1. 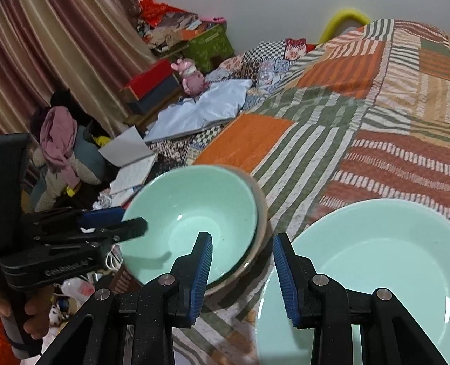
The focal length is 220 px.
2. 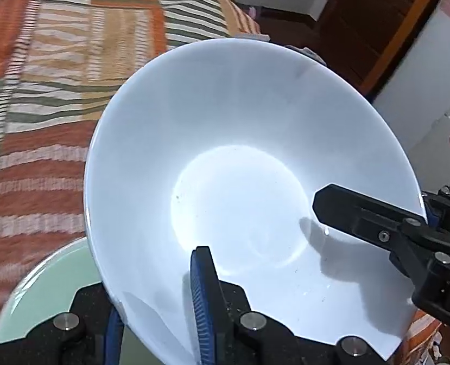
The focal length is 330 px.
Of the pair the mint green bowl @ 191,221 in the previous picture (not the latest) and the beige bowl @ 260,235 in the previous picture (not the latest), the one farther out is the mint green bowl.
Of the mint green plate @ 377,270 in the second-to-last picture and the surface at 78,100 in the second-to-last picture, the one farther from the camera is the surface at 78,100 in the second-to-last picture.
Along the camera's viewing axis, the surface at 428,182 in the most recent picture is 87.4 centimetres out.
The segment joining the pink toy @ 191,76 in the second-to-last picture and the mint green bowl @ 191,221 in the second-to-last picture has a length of 91.9 centimetres.
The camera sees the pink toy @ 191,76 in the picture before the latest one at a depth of 96.2 centimetres.
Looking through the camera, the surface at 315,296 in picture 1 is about 6.8 centimetres away.
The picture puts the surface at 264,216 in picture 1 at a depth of 18.7 centimetres.
